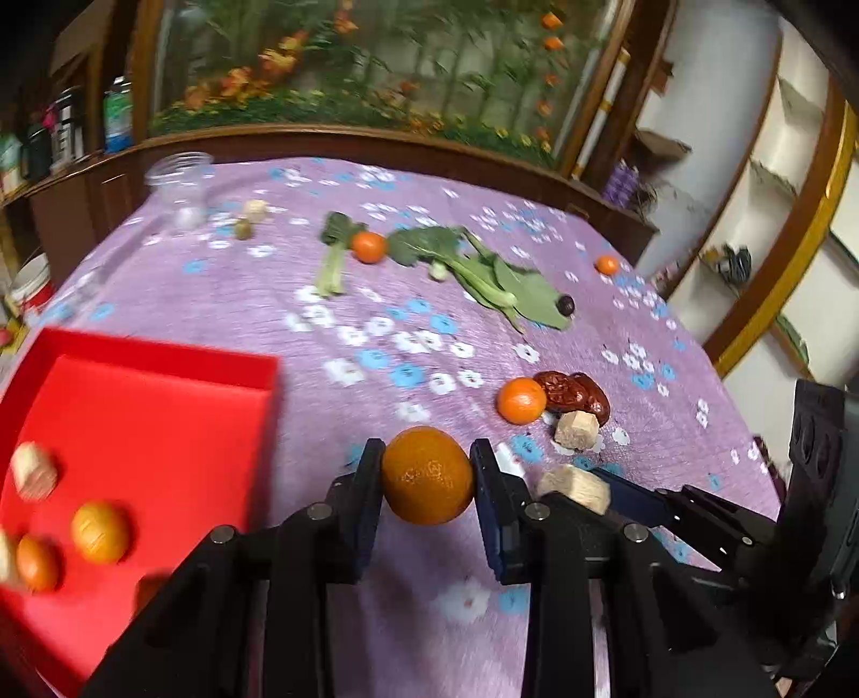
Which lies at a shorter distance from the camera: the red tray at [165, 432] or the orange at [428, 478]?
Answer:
orange
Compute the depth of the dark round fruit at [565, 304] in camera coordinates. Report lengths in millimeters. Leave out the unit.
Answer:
337
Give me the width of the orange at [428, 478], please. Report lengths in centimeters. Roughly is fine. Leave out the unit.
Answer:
3
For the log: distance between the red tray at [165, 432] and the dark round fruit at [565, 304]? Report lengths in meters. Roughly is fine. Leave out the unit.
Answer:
0.38
